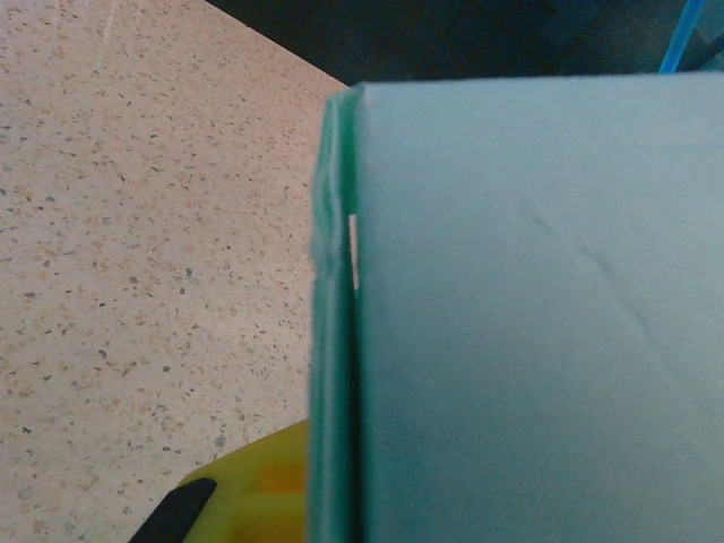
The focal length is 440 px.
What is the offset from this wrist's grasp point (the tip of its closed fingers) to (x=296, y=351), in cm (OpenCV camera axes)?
(-3.6, 0.9, 14.4)

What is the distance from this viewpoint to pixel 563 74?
44.4cm

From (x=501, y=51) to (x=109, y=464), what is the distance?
0.446m

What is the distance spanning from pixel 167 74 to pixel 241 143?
0.213ft

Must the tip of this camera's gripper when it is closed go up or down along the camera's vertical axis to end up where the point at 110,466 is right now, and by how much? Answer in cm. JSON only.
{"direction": "down", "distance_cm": 3.8}

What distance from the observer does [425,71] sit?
430mm

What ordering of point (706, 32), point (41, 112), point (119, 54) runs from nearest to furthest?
point (41, 112), point (119, 54), point (706, 32)

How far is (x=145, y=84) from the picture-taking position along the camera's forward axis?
273 mm

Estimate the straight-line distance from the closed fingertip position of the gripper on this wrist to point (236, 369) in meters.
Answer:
0.134

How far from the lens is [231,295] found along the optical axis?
0.754 ft

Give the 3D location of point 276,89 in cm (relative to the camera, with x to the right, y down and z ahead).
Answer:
(-6.9, -14.7, 35.7)

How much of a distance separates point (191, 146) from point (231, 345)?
131 millimetres

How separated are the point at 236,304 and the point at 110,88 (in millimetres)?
150

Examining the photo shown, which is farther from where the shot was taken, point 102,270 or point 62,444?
point 102,270

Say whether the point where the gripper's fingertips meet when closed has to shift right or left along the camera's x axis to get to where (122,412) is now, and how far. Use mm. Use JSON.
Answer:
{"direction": "left", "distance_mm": 96}

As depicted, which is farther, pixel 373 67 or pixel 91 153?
pixel 373 67

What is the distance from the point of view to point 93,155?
0.737ft

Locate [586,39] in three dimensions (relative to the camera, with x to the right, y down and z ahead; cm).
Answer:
(21.5, -22.2, 41.7)

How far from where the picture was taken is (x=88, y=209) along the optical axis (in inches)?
8.18

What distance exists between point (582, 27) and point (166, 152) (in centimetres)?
38.8

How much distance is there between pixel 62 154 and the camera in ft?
0.704

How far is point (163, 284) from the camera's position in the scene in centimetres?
21.1

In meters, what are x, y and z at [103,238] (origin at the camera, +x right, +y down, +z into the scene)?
(-0.121, -0.015, 0.205)

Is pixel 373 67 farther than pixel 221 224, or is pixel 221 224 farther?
pixel 373 67

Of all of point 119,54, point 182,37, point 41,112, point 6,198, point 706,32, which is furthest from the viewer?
point 706,32

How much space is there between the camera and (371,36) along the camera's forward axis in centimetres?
40.0

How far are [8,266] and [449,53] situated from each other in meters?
0.390
